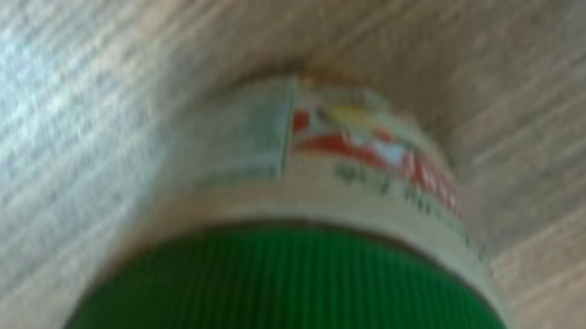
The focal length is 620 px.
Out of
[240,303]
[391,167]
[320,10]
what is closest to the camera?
[240,303]

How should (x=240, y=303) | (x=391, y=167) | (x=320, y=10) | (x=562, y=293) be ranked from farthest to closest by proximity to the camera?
(x=562, y=293)
(x=320, y=10)
(x=391, y=167)
(x=240, y=303)

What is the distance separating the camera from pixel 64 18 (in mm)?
127

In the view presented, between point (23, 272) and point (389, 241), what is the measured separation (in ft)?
0.369

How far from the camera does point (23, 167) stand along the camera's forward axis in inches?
5.62

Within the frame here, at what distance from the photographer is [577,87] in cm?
12.8

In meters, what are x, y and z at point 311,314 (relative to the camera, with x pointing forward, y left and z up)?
(0.066, -0.002, -0.016)

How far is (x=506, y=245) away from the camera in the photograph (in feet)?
0.476

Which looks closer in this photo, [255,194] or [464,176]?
[255,194]

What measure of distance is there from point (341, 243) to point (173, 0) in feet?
0.231

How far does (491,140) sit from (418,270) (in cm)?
6.5

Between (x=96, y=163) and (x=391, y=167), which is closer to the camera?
(x=391, y=167)

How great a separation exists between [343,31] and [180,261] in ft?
0.217

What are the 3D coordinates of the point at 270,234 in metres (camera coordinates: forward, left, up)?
(0.078, 0.003, -0.009)

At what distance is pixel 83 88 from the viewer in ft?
0.438

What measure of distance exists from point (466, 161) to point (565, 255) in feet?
0.113

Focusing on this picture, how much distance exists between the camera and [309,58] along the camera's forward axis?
128 mm

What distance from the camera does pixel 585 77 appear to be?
12.7 cm

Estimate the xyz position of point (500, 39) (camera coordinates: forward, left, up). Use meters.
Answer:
(0.124, -0.041, 0.025)

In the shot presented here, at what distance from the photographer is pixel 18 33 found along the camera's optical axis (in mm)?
129

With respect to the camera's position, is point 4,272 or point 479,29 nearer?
point 479,29

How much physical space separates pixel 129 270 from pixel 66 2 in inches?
2.72

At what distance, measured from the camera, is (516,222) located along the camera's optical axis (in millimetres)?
142
